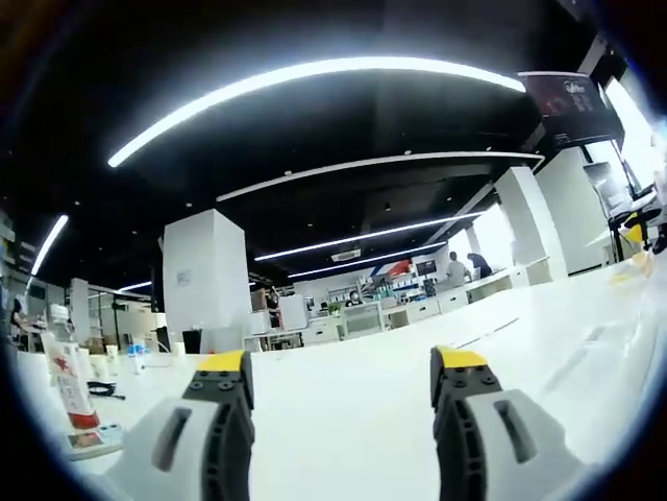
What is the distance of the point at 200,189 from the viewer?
8.696 ft

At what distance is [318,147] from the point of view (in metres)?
2.633

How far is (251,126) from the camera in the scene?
2.053 m

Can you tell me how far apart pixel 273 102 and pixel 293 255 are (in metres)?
3.661

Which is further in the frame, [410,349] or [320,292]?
[320,292]

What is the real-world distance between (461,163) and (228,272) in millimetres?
4253

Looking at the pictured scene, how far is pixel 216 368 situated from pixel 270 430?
259 mm

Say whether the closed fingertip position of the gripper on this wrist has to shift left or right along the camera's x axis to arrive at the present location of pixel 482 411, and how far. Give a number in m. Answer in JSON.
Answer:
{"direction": "right", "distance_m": 0.048}

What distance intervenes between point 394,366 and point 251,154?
2756 mm

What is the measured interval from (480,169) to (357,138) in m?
2.657

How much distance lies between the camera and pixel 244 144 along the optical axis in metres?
2.250

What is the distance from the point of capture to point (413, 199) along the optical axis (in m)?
4.299

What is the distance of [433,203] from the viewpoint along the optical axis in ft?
14.972

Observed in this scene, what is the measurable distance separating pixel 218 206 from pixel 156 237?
140.4cm

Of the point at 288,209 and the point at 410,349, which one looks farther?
the point at 288,209

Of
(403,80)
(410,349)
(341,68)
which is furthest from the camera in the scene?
(403,80)

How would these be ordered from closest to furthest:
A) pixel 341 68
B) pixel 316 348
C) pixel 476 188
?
pixel 316 348 → pixel 341 68 → pixel 476 188

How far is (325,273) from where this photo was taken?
17.318 ft

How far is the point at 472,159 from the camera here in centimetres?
316.6

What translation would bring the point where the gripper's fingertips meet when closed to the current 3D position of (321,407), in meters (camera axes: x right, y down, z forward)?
(-0.027, 0.217, 0.179)

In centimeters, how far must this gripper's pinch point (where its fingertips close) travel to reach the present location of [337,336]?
235.2

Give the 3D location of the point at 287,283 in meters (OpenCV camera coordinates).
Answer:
(-1.281, 0.831, 5.313)

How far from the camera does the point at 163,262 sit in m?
2.682

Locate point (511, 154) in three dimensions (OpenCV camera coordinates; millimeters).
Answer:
(3162, -1735, 2814)

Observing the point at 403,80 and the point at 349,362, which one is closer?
the point at 349,362

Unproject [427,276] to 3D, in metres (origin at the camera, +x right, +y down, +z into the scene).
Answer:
(2.128, 0.627, 4.934)

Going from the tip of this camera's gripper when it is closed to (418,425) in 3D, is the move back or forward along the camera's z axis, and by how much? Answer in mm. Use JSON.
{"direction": "forward", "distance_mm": 63}
